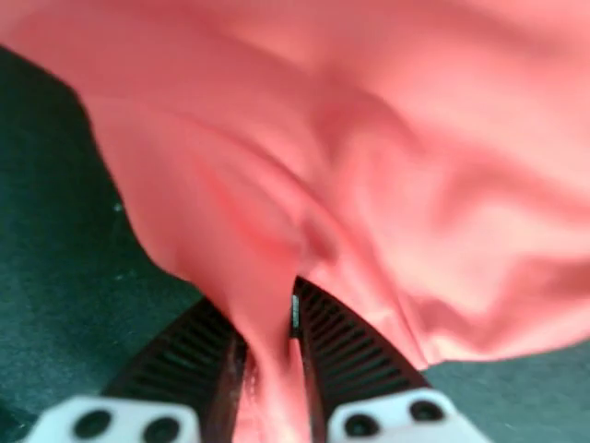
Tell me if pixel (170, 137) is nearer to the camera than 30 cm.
yep
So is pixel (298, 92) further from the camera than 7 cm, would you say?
yep
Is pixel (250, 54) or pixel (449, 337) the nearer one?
pixel (250, 54)
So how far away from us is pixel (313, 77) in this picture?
12.4 cm
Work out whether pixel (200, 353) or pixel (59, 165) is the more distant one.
pixel (59, 165)
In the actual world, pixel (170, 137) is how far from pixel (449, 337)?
11.9 cm
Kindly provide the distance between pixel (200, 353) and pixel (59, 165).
9.3 cm
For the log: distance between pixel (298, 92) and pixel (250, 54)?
1.8 cm
